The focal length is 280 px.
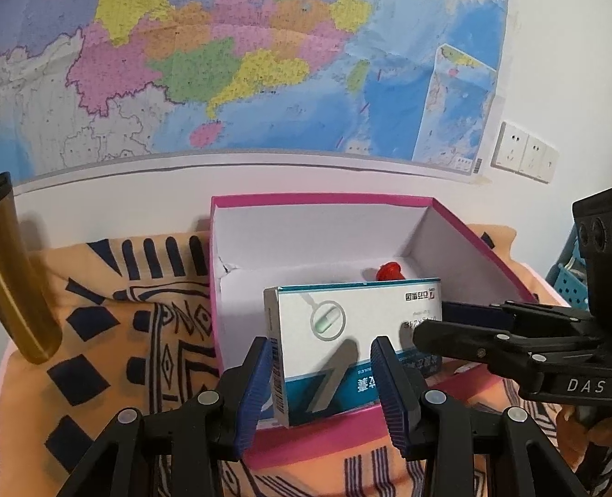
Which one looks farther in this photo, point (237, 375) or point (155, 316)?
point (155, 316)

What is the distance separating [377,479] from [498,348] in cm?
15.5

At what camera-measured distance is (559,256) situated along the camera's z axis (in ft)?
2.21

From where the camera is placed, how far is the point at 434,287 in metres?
0.16

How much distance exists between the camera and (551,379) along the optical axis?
0.239 feet

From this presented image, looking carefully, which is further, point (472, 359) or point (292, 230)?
point (292, 230)

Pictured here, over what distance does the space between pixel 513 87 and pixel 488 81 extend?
7.0 cm

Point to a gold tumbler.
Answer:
(4, 269)

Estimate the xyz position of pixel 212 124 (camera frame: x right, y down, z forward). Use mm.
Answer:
(-105, -139, 283)

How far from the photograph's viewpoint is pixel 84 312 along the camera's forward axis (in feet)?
0.86

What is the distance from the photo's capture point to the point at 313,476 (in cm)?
16.6

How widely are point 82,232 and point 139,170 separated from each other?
12.8cm

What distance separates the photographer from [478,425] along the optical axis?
55 mm

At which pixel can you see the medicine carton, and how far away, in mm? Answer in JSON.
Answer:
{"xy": [344, 342], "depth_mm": 120}

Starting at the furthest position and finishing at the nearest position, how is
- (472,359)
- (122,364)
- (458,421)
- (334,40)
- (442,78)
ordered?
(442,78)
(334,40)
(122,364)
(472,359)
(458,421)

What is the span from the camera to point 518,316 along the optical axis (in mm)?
148

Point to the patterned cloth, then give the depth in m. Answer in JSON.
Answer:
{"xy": [115, 338], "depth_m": 0.246}

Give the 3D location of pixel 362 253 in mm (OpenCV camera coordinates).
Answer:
(79, 7, 391)

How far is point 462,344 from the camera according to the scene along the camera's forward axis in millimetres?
116

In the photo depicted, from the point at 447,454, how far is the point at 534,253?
0.82 metres
